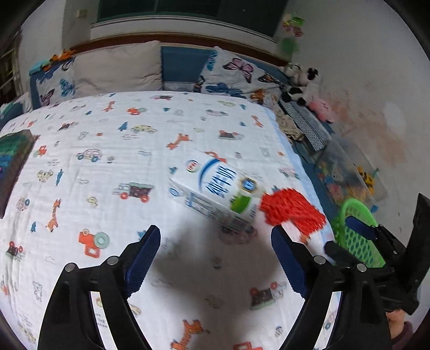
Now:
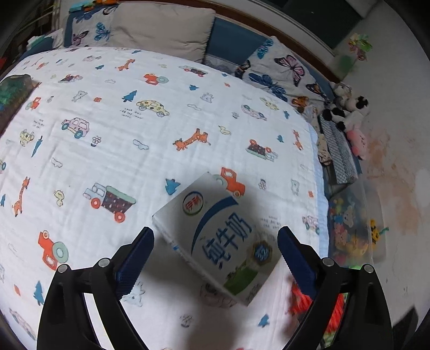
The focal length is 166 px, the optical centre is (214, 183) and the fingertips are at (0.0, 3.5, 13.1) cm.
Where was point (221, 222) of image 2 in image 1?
[213, 172]
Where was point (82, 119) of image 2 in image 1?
[93, 149]
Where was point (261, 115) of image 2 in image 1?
[223, 113]
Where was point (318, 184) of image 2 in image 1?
[284, 145]
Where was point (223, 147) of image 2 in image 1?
[201, 140]
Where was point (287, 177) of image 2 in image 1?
[256, 147]
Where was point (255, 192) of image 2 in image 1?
[235, 161]
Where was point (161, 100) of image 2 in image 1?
[147, 123]
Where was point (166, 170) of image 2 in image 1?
[168, 163]
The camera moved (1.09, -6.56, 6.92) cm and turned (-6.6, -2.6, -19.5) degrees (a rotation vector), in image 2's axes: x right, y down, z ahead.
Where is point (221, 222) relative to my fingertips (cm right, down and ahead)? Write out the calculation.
Match in image 1: (213, 172)
Lens distortion: small
Corrected for the turn = (213, 172) rotated by (6.6, 2.6, 19.5) degrees = (227, 154)
Shift in y = 154 - 222 = -68 px
Pixels from centre = 154 - 183 = -29 px
Depth = (focal length · move down - pixels from centre · move ahead) / shift = (166 · (-6.56) - (-29) · 6.92) / (-68) = (-1088.96 - (-200.68)) / (-68) = -888.28 / (-68) = 13.1 cm
Right of the camera = (x - centre x) · depth / focal length = (221 - 214) · 13.1 / 166 = 0.6 cm
Down from the camera = (y - centre y) · depth / focal length = (222 - 183) · 13.1 / 166 = 3.1 cm
Offset = (right, down, depth) - fingertips = (0.6, 3.1, 13.1) - (0.0, 3.5, 13.1) = (0.6, -0.4, 0.0) cm
Between the fingers? yes
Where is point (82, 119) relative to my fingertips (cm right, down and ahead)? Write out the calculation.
Match in image 1: (93, 149)
Lens distortion: too large to triangulate
Depth by eye ≈ 15.7 cm
Right of the camera ≈ -17.8 cm
Down from the camera ≈ -8.6 cm
Offset = (right, down, depth) - fingertips = (-17.8, -8.6, 15.7) - (0.0, 3.5, 13.1) = (-17.8, -12.1, 2.6) cm
Between the fingers? no
